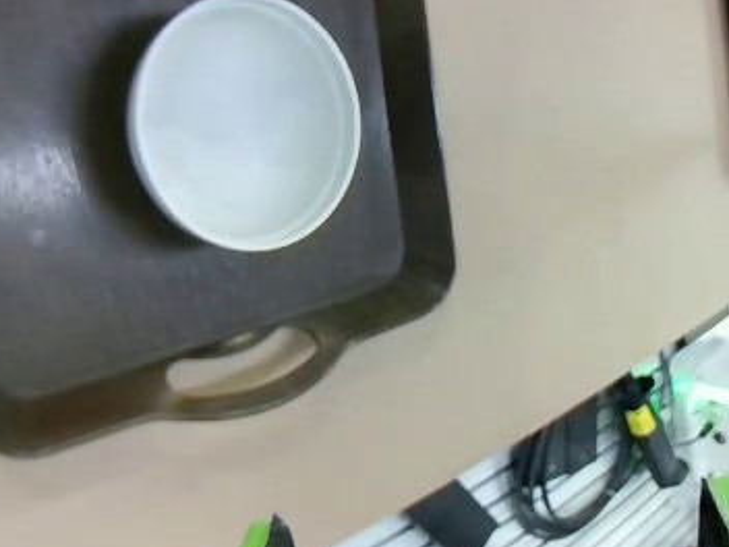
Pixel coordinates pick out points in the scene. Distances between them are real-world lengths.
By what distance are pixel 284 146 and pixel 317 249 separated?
0.077 meters

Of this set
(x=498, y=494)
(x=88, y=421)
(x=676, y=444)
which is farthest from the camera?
(x=676, y=444)

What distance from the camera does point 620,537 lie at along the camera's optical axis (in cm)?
90.7

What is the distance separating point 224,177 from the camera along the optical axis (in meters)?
0.372

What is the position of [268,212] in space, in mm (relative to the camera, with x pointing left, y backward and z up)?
(48, -373, 30)

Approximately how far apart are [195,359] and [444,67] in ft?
0.806

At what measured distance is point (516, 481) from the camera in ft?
2.523

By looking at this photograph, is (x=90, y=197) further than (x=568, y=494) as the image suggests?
No

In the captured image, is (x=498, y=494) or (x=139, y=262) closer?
(x=139, y=262)

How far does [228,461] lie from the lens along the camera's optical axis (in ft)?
1.355

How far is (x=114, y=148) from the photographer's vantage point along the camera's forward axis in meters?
0.352

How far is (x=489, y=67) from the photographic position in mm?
505

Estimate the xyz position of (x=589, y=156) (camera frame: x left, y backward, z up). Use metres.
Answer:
(-0.178, -0.574, 0.093)

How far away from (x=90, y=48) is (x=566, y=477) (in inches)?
26.75

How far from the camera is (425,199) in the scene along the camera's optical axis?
46.0 cm

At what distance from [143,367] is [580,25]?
0.418 meters

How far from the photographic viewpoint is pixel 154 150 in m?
0.351

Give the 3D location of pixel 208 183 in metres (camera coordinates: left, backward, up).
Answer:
(0.078, -0.368, 0.044)

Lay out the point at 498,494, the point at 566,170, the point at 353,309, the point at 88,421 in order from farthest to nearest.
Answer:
the point at 498,494 > the point at 566,170 > the point at 353,309 > the point at 88,421

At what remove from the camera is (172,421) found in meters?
0.386

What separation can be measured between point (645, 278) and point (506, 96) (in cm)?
22.8

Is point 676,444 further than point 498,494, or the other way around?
point 676,444

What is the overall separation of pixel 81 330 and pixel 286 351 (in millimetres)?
120
